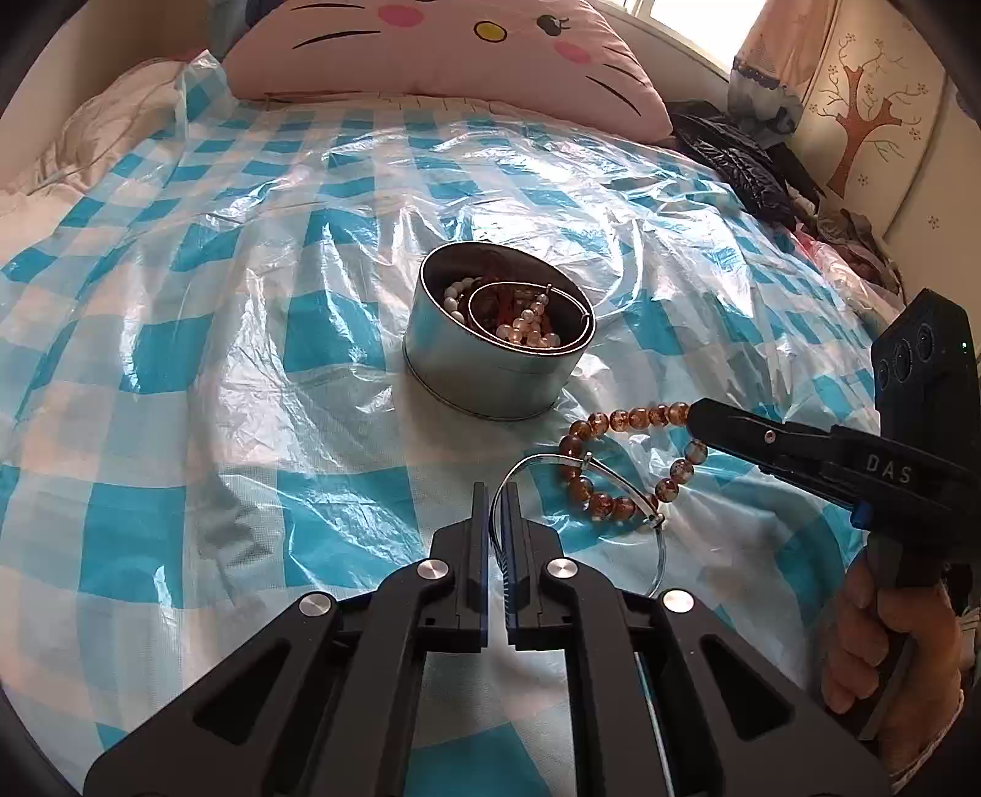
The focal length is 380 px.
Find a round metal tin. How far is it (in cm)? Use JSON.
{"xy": [501, 375], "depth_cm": 17.1}
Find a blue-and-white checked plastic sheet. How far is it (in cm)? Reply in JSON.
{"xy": [185, 369], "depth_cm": 15.5}
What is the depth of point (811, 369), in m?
0.277
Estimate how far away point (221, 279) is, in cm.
19.4
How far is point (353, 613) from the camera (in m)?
0.069
